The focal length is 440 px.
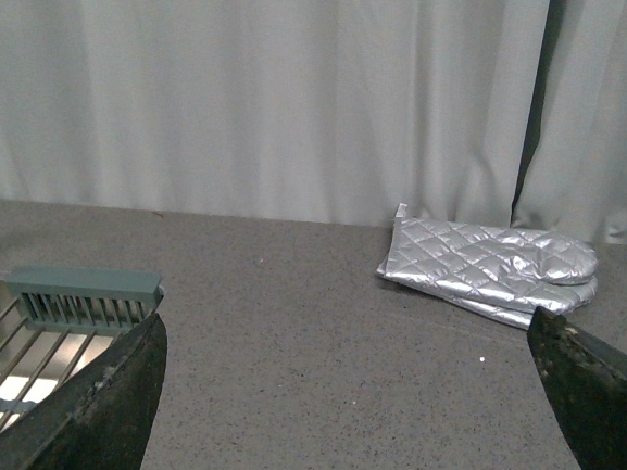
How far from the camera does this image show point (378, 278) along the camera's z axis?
55.8 centimetres

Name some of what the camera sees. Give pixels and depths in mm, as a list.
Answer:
- green-rimmed dish rack (75, 305): 491 mm

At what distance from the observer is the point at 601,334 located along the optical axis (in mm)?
492

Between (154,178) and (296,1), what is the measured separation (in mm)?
324

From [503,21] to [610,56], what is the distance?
14.3 cm

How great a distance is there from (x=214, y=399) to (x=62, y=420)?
35.6cm

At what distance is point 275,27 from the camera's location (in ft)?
1.77

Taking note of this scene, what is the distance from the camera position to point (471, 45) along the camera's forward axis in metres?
0.54

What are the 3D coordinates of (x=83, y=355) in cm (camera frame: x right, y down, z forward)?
(-24.7, 12.9, 45.2)

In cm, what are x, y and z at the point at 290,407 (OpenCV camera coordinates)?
(-2.1, 15.7, 38.9)

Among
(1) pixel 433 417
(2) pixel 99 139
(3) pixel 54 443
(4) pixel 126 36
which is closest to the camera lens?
(3) pixel 54 443

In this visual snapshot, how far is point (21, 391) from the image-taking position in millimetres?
407

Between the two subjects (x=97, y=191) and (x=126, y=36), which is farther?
(x=97, y=191)

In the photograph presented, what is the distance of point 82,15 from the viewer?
0.55m

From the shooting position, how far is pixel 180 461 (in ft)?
1.12

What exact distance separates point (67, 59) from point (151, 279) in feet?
1.10

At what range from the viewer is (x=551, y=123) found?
0.56m

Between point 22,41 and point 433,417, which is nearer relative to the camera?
point 433,417
